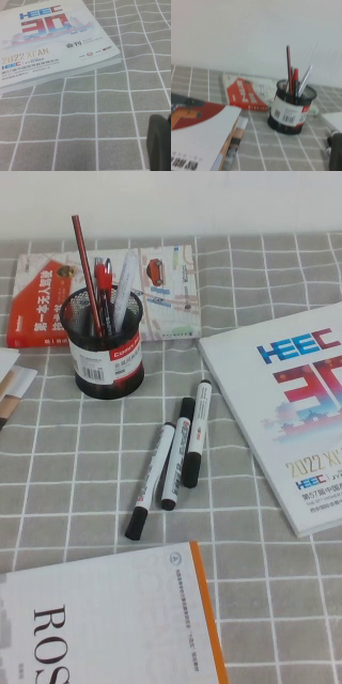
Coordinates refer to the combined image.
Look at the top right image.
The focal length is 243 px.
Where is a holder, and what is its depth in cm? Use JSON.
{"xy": [290, 111], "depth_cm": 51.7}
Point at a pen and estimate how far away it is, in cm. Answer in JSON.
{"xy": [288, 60], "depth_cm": 53.6}
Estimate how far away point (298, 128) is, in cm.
54.4
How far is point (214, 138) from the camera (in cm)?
45.0
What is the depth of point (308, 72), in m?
0.521
